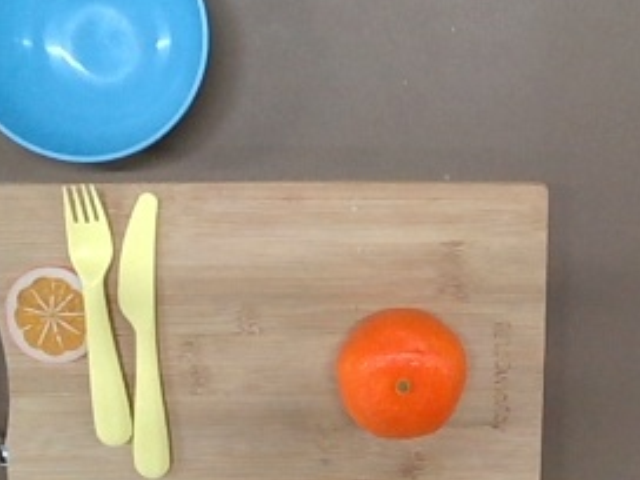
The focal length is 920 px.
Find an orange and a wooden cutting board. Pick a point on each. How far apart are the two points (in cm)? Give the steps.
Orange: pixel (403, 363), depth: about 49.0 cm
Wooden cutting board: pixel (271, 267), depth: about 53.7 cm
Gap in the image plane: about 9.3 cm
Depth gap = 53.7 - 49.0 = 4.7 cm
Distance = sqrt(gap in the image plane^2 + depth gap^2) = sqrt(9.3^2 + 4.7^2) = 10.4 cm
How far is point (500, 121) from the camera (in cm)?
54.1
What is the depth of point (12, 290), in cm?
53.2
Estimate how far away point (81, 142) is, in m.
0.50
